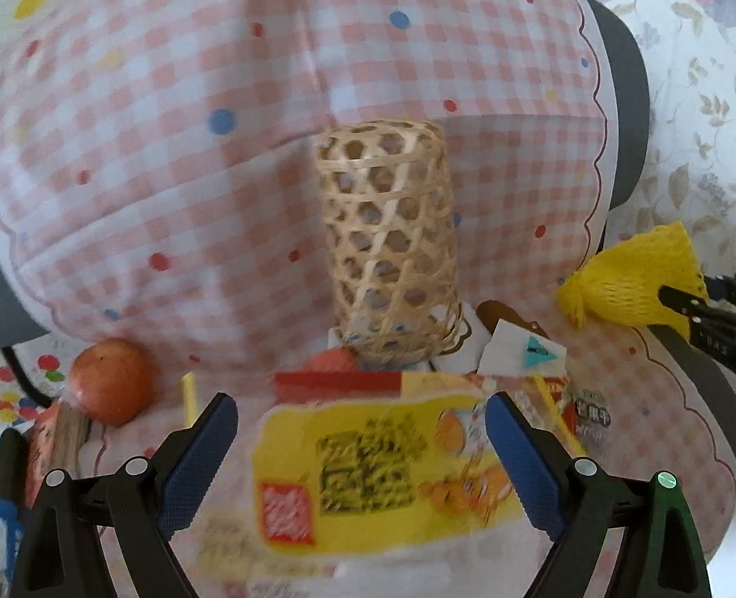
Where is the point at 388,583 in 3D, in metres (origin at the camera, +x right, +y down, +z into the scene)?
(0.009, 0.112, 0.094)

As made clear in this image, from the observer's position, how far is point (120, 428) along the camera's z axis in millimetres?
210

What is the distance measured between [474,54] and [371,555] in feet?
0.98

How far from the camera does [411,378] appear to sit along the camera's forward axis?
0.18 metres

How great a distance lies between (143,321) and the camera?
21.7 centimetres

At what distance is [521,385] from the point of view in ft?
0.58

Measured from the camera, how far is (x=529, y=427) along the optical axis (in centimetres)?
8.5

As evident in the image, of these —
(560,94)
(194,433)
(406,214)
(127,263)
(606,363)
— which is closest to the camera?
(194,433)

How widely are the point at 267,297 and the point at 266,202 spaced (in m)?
0.07

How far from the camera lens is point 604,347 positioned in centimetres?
26.6

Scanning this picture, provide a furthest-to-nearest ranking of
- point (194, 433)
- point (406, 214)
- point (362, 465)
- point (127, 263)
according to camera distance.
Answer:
point (127, 263) → point (406, 214) → point (362, 465) → point (194, 433)

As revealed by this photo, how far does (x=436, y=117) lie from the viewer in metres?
0.20

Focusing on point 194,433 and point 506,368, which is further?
point 506,368

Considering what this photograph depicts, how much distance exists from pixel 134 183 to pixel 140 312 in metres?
0.10

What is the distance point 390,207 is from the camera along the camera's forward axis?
150 mm

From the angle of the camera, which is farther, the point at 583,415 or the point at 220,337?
the point at 220,337

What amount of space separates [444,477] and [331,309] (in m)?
0.18

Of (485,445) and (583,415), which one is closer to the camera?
(485,445)

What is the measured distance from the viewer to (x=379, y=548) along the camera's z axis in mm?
103

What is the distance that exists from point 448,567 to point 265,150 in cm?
22.5

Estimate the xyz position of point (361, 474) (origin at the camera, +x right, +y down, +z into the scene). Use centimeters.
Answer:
(-0.2, 7.5, 12.8)

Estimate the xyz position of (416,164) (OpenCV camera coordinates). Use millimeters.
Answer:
(22, -61, 141)

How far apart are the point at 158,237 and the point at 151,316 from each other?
7.5 cm
